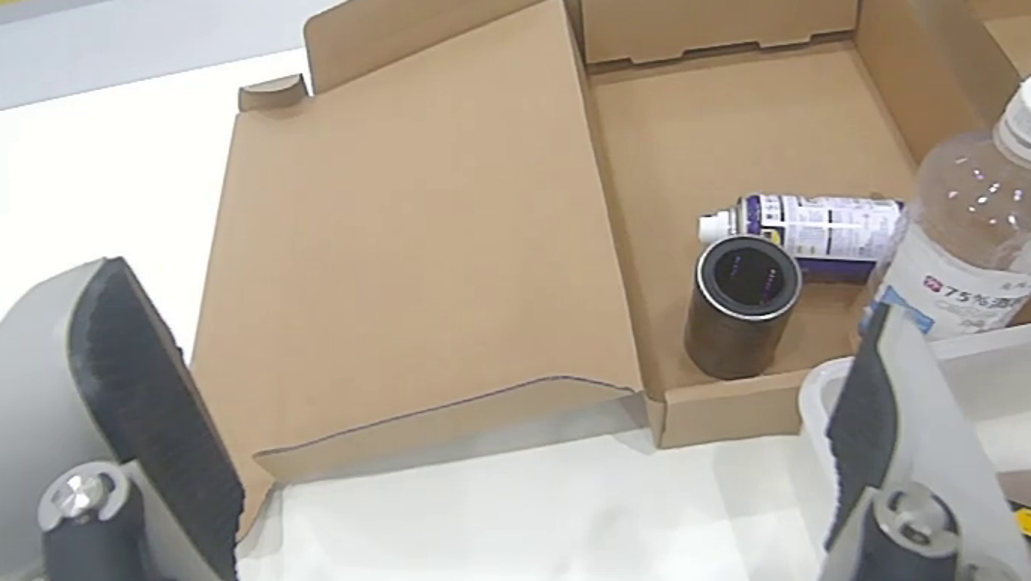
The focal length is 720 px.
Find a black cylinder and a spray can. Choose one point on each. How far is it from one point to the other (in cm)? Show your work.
Black cylinder: at (739, 304), depth: about 34.6 cm
Spray can: at (811, 226), depth: about 39.8 cm
Gap across the image: about 7.0 cm
Depth gap = 39.8 - 34.6 = 5.2 cm
Total distance = sqrt(gap across the image^2 + depth gap^2) = sqrt(7.0^2 + 5.2^2) = 8.7 cm
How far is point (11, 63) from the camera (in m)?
2.067
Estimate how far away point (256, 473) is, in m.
0.392
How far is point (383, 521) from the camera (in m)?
0.383
